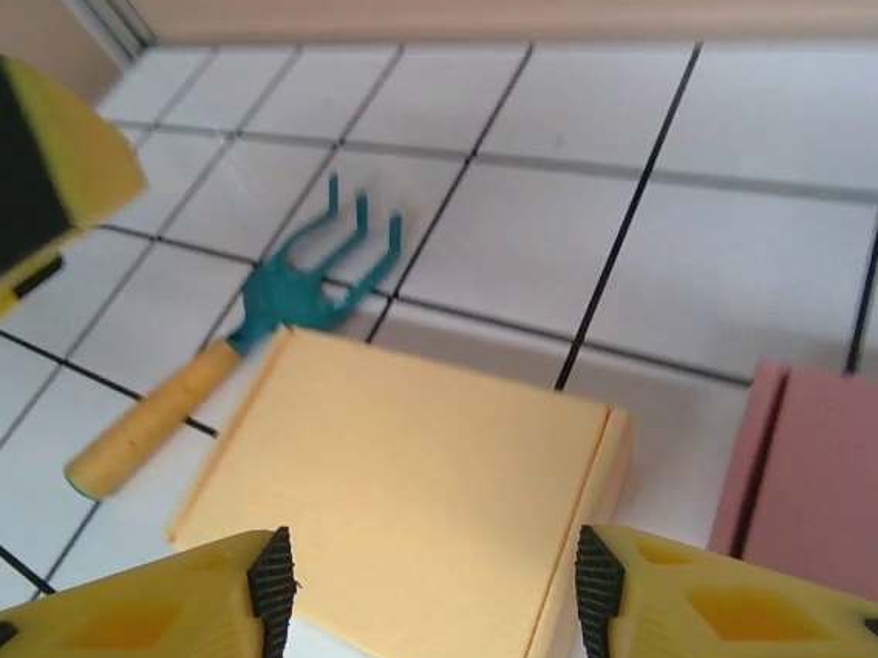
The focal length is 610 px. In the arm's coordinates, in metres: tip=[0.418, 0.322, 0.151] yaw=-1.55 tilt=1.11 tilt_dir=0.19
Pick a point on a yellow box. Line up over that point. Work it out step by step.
Yellow box: at (432, 487)
Where the gripper would land: (553, 654)
Offset right in the picture ~ -0.034 m
Offset up in the picture ~ 0.054 m
Picture right, in the arm's axes = (cos(yaw), sin(yaw)) = (cos(-1.55), sin(-1.55)) = (0.021, -1.000)
Picture up, in the arm's axes = (-sin(yaw), cos(yaw)) = (1.000, 0.021)
Move = offset right * picture right + offset up * picture up = -0.034 * (0.021, -1.000) + 0.054 * (1.000, 0.021) = (0.053, 0.035) m
New position = tip + move = (0.418, 0.322) + (0.053, 0.035) = (0.471, 0.357) m
Length of the move = sqrt(0.053**2 + 0.035**2) = 0.064 m
Already lined up (within 0.02 m)? 0.064 >= 0.02, so no
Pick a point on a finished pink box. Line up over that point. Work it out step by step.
Finished pink box: at (816, 505)
Where the gripper would land: (553, 654)
Offset right in the picture ~ 0.079 m
Offset up in the picture ~ 0.032 m
Picture right, in the arm's axes = (cos(yaw), sin(yaw)) = (cos(-1.55), sin(-1.55)) = (0.021, -1.000)
Picture up, in the arm's axes = (-sin(yaw), cos(yaw)) = (1.000, 0.021)
Move = offset right * picture right + offset up * picture up = 0.079 * (0.021, -1.000) + 0.032 * (1.000, 0.021) = (0.034, -0.078) m
New position = tip + move = (0.418, 0.322) + (0.034, -0.078) = (0.452, 0.244) m
Length of the move = sqrt(0.034**2 + (-0.078)**2) = 0.085 m
Already lined up (within 0.02 m)? 0.085 >= 0.02, so no
